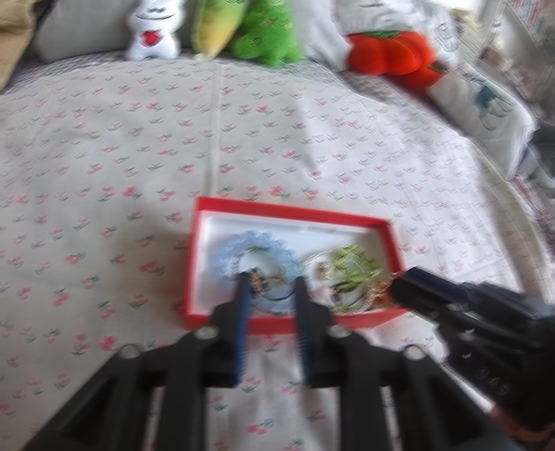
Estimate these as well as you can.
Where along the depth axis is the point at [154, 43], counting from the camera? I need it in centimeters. 36.4
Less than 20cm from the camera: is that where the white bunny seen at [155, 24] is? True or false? false
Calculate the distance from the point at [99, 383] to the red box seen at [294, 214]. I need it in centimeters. 18.2
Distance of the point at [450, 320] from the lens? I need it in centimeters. 10.3
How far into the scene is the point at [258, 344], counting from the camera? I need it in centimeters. 18.7
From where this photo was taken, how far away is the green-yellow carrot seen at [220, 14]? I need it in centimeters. 37.0
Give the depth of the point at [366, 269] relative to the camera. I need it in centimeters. 20.9
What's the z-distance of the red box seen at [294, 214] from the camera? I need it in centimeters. 20.9
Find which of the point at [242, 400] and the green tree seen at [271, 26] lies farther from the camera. green tree seen at [271, 26]
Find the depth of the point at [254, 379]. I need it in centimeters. 16.9
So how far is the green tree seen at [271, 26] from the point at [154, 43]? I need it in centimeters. 24.6
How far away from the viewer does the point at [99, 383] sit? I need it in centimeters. 4.6
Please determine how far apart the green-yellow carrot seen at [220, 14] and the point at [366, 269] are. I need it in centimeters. 52.7
